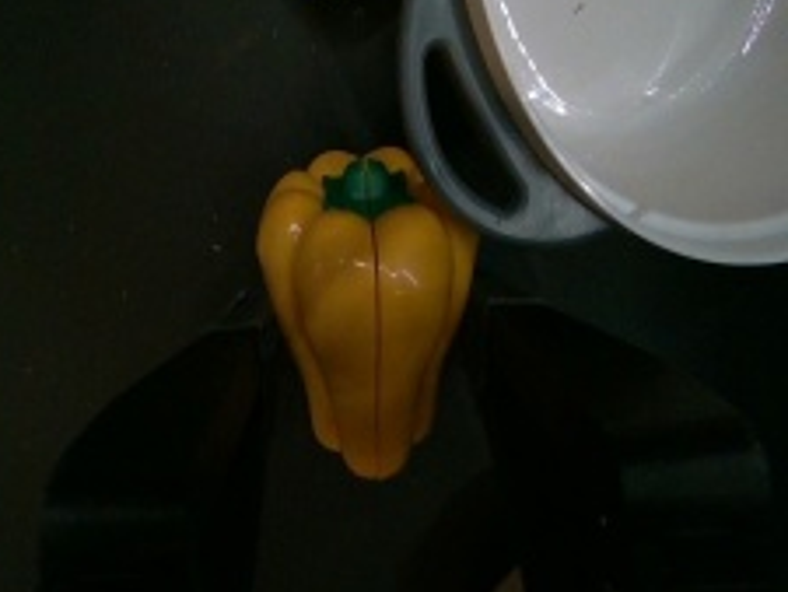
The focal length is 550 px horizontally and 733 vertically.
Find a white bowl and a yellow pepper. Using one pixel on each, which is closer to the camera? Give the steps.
White bowl: pixel (677, 15), depth ≈ 14.4 cm
Yellow pepper: pixel (365, 271), depth ≈ 10.9 cm
Compare the depths: 10.9 < 14.4
Closer: yellow pepper
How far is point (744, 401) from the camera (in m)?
0.172
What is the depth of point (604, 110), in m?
0.146
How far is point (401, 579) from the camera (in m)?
0.168
